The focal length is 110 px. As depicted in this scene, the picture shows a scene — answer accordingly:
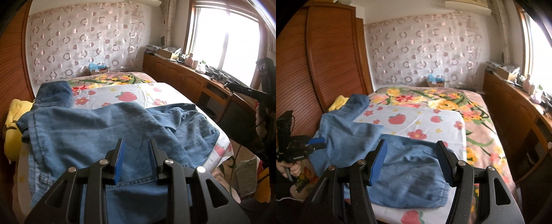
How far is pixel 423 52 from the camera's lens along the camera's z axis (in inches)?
69.43

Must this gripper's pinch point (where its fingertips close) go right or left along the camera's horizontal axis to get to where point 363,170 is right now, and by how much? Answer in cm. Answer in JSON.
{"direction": "left", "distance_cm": 3.9}

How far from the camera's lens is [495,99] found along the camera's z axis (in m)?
1.32

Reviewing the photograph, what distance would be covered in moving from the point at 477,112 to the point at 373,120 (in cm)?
92.5

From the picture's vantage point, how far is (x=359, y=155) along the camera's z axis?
0.873 ft

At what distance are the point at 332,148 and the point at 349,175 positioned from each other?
14.19 inches

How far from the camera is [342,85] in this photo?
3.309 feet

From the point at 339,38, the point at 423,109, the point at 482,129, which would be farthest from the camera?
the point at 339,38

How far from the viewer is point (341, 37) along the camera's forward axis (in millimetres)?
784

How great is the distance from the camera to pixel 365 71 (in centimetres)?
200.9

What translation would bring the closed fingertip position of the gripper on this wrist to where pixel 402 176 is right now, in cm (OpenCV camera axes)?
(-2.3, 12.9, 11.7)

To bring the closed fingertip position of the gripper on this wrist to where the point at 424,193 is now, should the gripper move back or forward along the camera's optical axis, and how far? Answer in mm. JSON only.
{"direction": "forward", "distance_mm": 70}

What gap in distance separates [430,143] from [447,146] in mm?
60

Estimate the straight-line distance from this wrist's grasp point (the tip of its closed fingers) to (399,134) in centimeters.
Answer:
26.8

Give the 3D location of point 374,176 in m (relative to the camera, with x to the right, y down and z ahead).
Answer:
(-0.029, 0.050, 0.070)

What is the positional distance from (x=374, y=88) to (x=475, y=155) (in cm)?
246.1

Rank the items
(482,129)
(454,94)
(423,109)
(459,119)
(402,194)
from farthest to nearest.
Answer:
1. (454,94)
2. (482,129)
3. (423,109)
4. (459,119)
5. (402,194)

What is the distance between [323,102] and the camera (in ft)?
2.53

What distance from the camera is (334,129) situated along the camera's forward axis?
0.36 meters

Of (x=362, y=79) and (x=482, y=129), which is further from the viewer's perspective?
(x=362, y=79)

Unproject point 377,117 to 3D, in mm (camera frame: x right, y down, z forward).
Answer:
(-161, 18, 498)

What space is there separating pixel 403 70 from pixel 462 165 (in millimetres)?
2195

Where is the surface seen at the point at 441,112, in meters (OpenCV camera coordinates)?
(0.143, -0.005, 0.484)

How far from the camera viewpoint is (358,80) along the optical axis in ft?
4.13

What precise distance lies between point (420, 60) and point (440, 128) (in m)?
1.83

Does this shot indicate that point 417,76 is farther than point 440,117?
Yes
